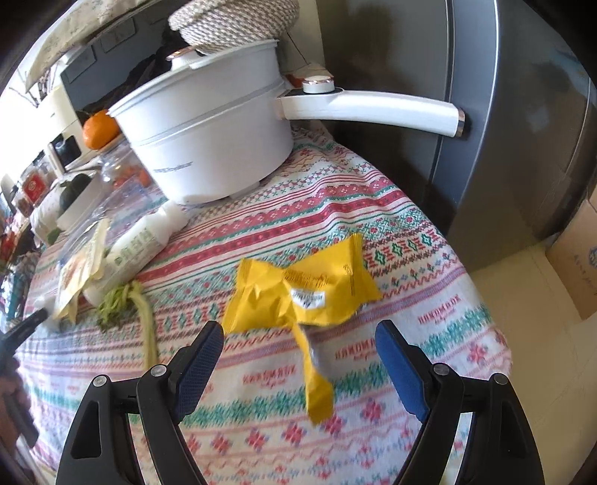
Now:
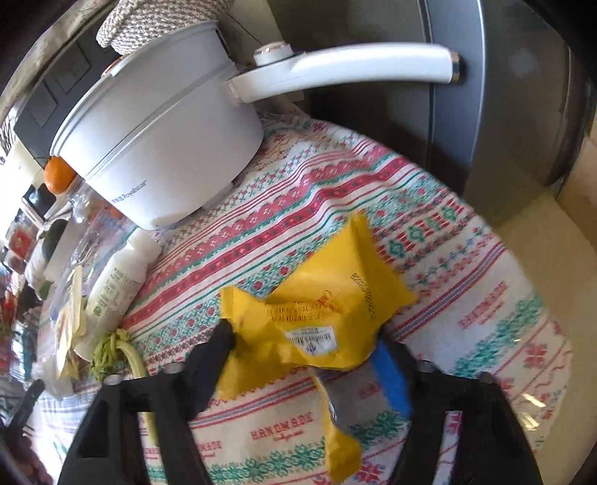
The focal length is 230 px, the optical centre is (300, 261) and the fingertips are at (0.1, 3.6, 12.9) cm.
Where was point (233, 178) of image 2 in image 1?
[261, 178]
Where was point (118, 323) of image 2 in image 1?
[133, 277]
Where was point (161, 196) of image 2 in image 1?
[199, 178]
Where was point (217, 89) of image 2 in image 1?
[268, 103]
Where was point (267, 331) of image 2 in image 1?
[276, 288]
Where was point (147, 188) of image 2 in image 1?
[190, 168]
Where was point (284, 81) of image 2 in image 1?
[321, 111]
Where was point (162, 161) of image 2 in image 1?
[210, 150]
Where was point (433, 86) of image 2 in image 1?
[441, 136]
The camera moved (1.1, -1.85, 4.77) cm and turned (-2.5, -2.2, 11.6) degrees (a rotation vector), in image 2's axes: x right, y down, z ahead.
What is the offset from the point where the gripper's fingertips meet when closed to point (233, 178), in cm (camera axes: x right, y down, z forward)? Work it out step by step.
Same point in image 1: (261, 178)
Lens distortion: too large to triangulate
Estimated depth ≈ 21.7 cm
Right of the camera ≈ -6.8 cm
Down from the camera ≈ -8.5 cm
From the fingertips = (right, down, depth) - fingertips = (-6.8, -8.5, 21.7) - (0.1, 3.6, 12.9) = (-6.9, -12.1, 8.8) cm
Would the fingertips close on that exact spot? no
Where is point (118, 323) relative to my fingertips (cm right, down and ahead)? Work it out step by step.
Same point in image 1: (133, 277)
Lens distortion: too large to triangulate
Estimated depth ≈ 18.4 cm
Right of the camera ≈ -19.6 cm
Down from the camera ≈ 6.6 cm
From the fingertips = (right, down, depth) - fingertips = (-19.6, 6.6, 18.4) - (0.1, 3.6, 12.9) = (-19.7, 3.0, 5.5) cm
Would the fingertips close on that exact spot? no
